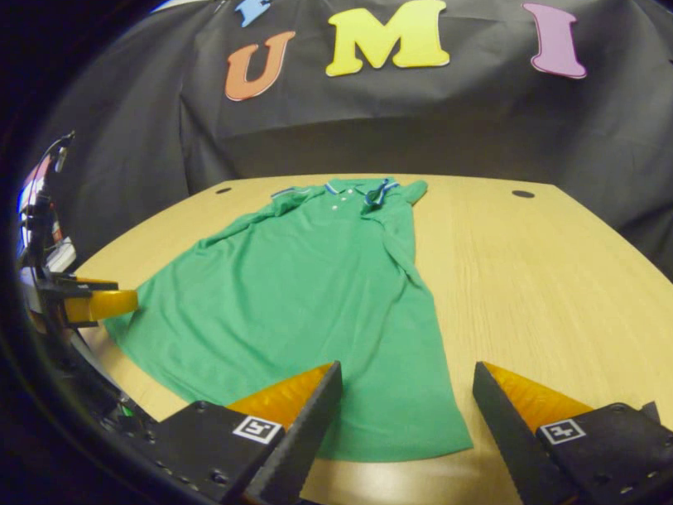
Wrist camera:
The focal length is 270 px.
point x=412, y=295 camera depth	25 centimetres.
distance from camera to point x=544, y=172	51 centimetres.
depth to point x=372, y=57	54 centimetres.
